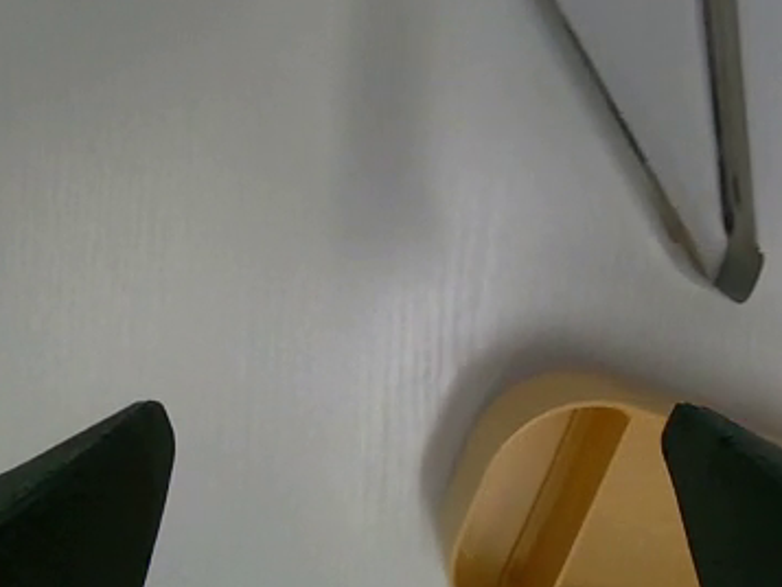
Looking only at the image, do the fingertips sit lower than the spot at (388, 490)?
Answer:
No.
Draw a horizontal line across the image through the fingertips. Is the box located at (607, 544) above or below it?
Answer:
The box located at (607, 544) appears below the fingertips in the image.
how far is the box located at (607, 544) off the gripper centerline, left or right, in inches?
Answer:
Something like 2.8 inches right.
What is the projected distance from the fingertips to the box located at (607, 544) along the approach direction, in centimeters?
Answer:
About 7.1 centimeters.
